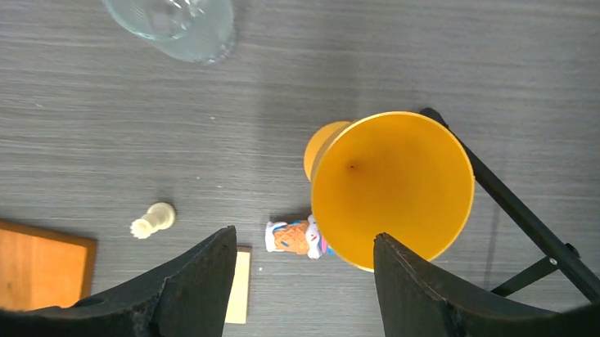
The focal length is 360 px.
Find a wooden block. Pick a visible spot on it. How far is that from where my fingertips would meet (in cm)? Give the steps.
Where the fingertips would meet: at (301, 237), depth ~ 14.9 cm
Wooden block: at (236, 316), depth ~ 34.9 cm
Ahead = object depth - fingertip depth = 34.9 - 14.9 = 20.0 cm
Right of the fingertips ~ -6.9 cm
Down from the fingertips ~ 10.1 cm
Distance = sqrt(ahead**2 + right**2 + down**2) = sqrt(20.0**2 + (-6.9)**2 + 10.1**2) = 23.4 cm
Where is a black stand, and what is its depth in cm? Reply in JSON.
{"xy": [561, 259], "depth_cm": 22.7}
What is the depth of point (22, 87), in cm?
31.3
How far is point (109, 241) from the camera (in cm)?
34.2
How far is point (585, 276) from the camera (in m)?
0.218
